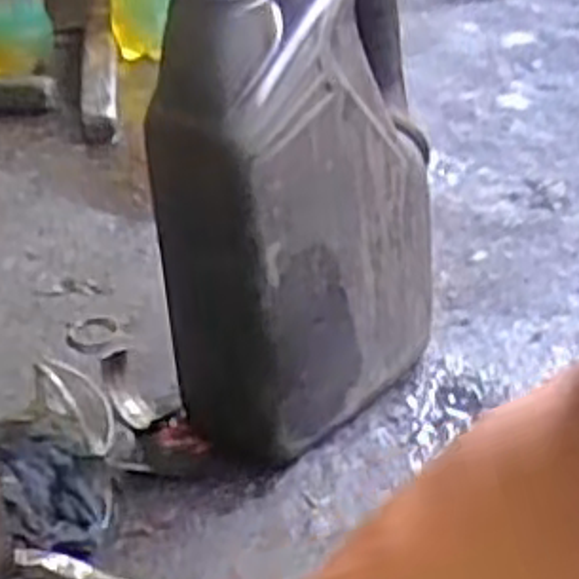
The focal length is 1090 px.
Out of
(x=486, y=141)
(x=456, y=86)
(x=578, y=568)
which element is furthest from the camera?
(x=456, y=86)

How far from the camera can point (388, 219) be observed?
76.4 cm

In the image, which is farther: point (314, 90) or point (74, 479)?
point (74, 479)

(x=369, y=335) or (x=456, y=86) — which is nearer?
(x=369, y=335)

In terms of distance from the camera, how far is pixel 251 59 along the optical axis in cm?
64.9

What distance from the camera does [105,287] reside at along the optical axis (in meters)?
1.039

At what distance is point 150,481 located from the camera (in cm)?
77.6

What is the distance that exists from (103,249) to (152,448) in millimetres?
348

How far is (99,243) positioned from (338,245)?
0.432 metres

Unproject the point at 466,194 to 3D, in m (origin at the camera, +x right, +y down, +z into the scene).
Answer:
(0.181, -0.097, 1.119)

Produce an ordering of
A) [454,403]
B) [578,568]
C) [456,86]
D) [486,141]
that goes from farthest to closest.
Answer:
[456,86] → [486,141] → [454,403] → [578,568]

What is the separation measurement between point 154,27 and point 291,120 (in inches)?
33.89

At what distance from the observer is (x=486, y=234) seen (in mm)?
1048

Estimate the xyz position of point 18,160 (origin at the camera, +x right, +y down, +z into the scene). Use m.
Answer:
(-0.311, -0.147, 1.278)

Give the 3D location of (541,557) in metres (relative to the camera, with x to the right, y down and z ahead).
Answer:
(0.082, 0.087, 0.349)

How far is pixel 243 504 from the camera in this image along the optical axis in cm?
76.5

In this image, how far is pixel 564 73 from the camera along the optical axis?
135.6 cm

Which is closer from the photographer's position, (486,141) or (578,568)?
(578,568)

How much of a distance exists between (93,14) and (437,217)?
0.716m

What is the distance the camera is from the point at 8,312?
3.280 ft

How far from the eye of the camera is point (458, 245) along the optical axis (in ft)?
3.383

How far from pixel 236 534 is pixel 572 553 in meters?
0.418

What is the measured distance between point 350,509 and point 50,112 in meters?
0.804
